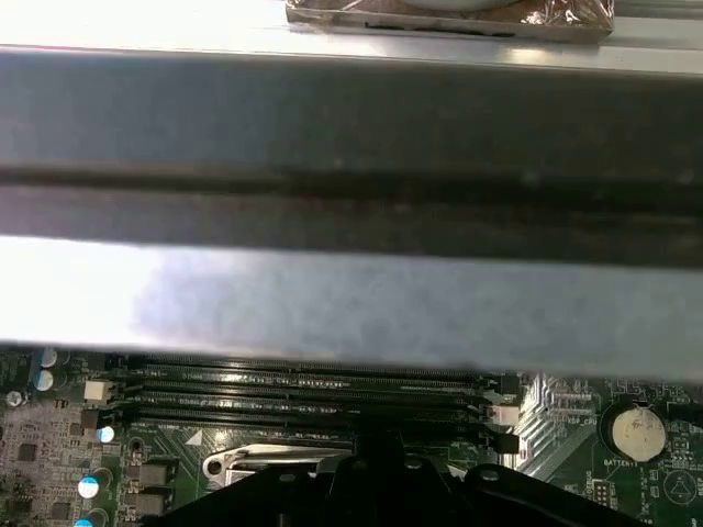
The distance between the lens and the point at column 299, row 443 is seventeen centimetres.
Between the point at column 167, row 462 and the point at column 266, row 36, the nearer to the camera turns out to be the point at column 167, row 462.
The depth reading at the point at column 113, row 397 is sixteen centimetres.
